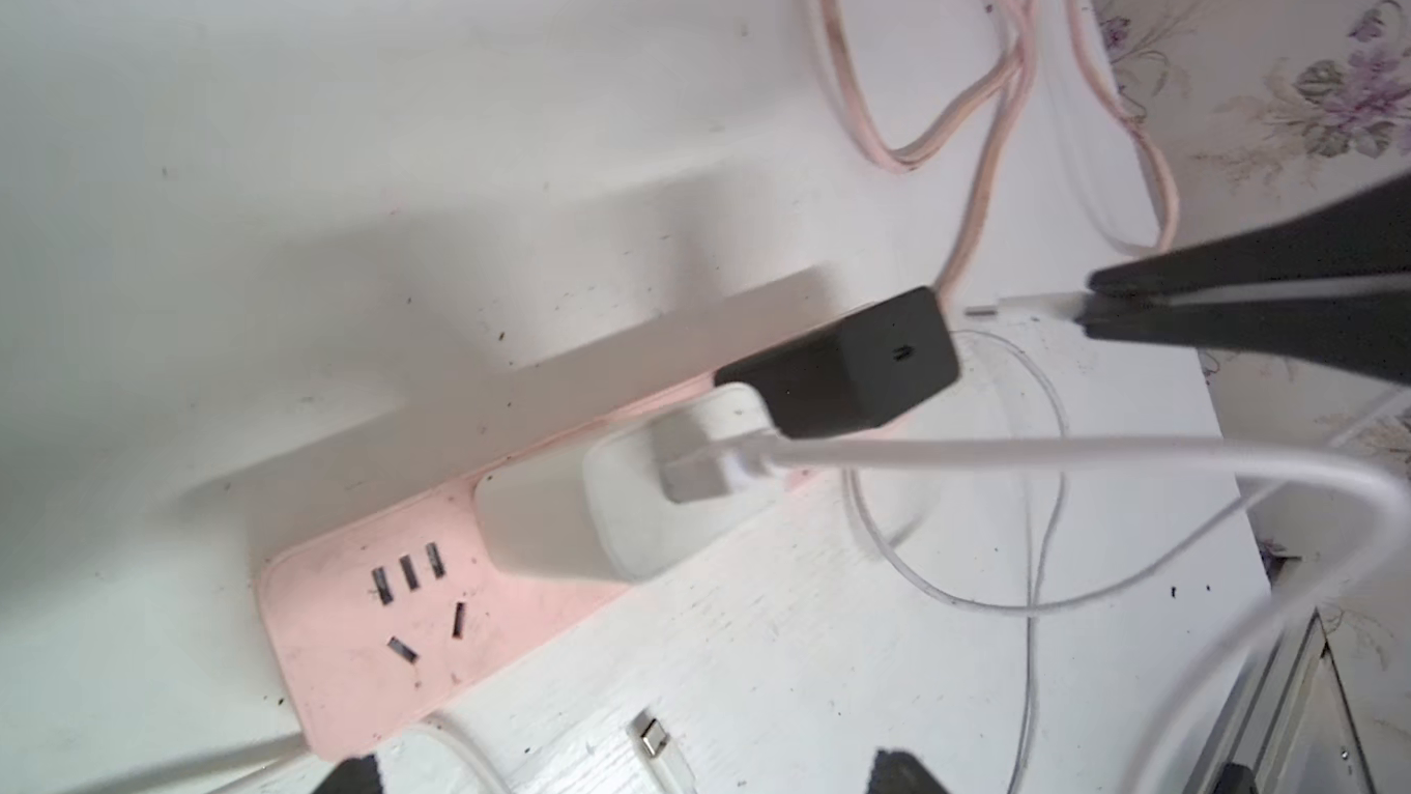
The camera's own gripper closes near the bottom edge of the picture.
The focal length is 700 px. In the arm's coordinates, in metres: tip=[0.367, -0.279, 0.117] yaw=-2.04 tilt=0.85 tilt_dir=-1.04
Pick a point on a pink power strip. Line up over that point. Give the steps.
Pink power strip: pixel (397, 619)
Going straight down, the gripper lands at: (454, 698)
Error right in the picture ≈ -0.014 m
Error up in the picture ≈ 0.016 m
Picture right, in the arm's axes = (cos(yaw), sin(yaw)) = (cos(-2.04), sin(-2.04)) = (-0.452, -0.892)
Picture up, in the arm's axes = (-sin(yaw), cos(yaw)) = (0.892, -0.452)
Move = error right · picture right + error up · picture up = -0.014 · (-0.452, -0.892) + 0.016 · (0.892, -0.452) = (0.021, 0.005) m
Goal = tip + move = (0.367, -0.279) + (0.021, 0.005) = (0.388, -0.274) m
Length of the move = √(0.021² + 0.005²) = 0.022 m
Lined up before the move (within 0.02 m)? 0.022 ≥ 0.02, so no
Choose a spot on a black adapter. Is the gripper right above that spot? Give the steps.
Black adapter: pixel (845, 376)
Going straight down, the gripper lands at: (454, 698)
Error right in the picture ≈ 0.080 m
Error up in the picture ≈ 0.071 m
Picture right, in the arm's axes = (cos(yaw), sin(yaw)) = (cos(-2.04), sin(-2.04)) = (-0.452, -0.892)
Picture up, in the arm's axes = (-sin(yaw), cos(yaw)) = (0.892, -0.452)
Move = error right · picture right + error up · picture up = 0.080 · (-0.452, -0.892) + 0.071 · (0.892, -0.452) = (0.027, -0.103) m
Goal = tip + move = (0.367, -0.279) + (0.027, -0.103) = (0.394, -0.382) m
Length of the move = √(0.027² + (-0.103)²) = 0.106 m
Lined up (within 0.02 m)? 0.106 ≥ 0.02, so no
